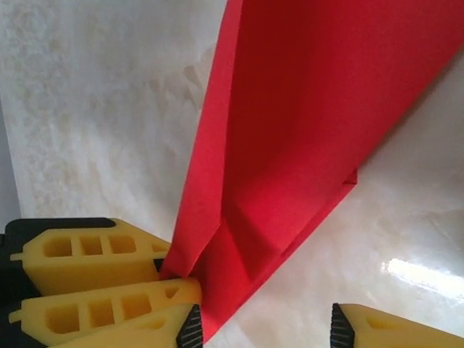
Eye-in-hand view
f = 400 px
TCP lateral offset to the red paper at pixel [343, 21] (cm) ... right by 2.1
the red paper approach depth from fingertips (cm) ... 4.8
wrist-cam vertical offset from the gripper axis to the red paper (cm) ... up by 6.3
